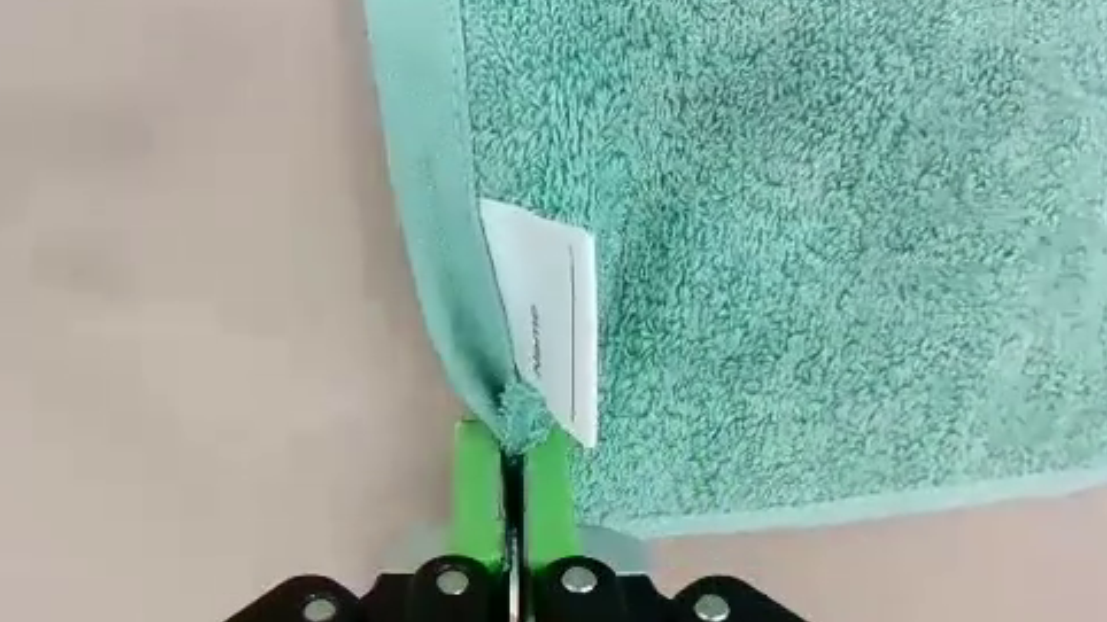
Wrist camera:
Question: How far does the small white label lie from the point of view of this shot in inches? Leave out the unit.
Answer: 5.3

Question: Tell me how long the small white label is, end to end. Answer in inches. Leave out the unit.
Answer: 1.6

